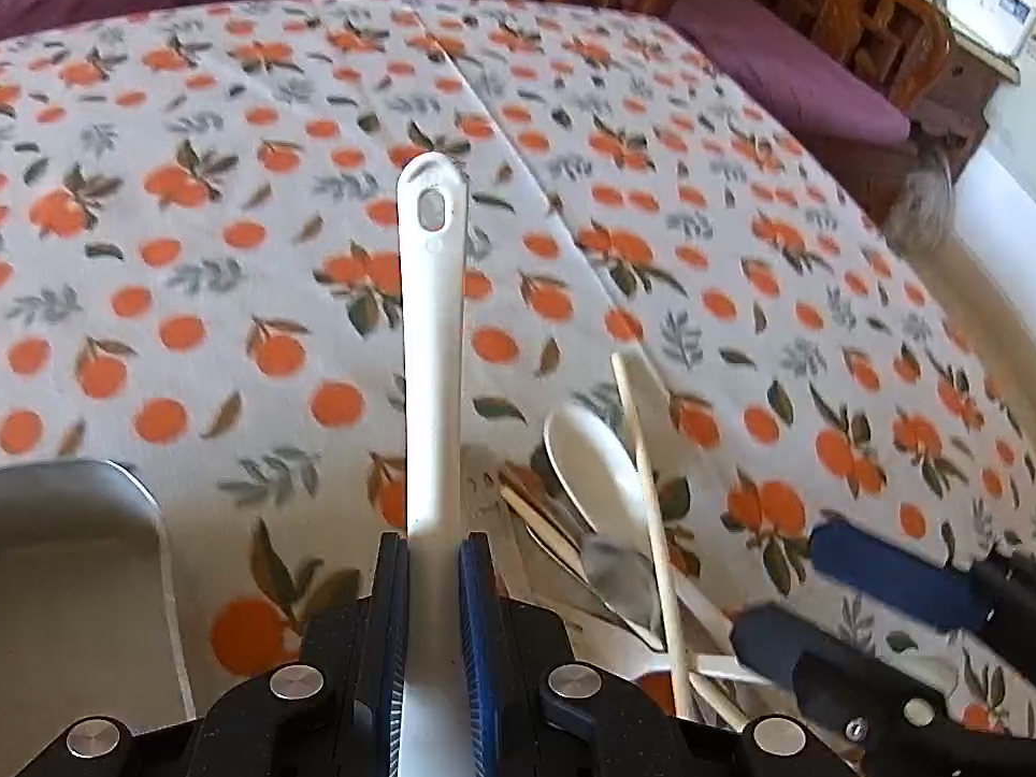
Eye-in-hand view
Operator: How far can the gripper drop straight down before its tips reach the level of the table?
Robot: 9.1 centimeters
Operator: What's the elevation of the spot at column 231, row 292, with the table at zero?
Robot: 0.0 centimeters
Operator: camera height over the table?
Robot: 21.5 centimeters
